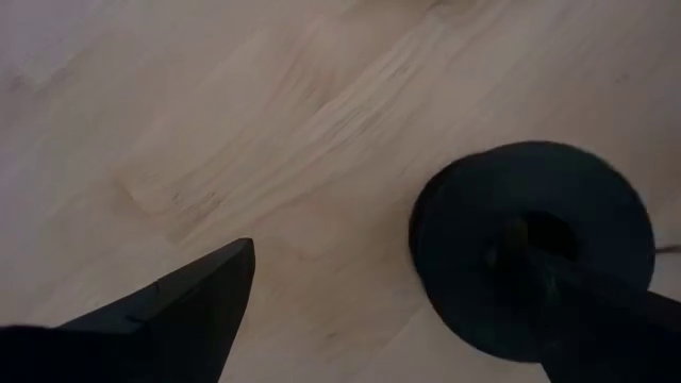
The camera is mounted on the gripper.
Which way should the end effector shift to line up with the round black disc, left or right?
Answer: right
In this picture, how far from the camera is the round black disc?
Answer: 4.3 in
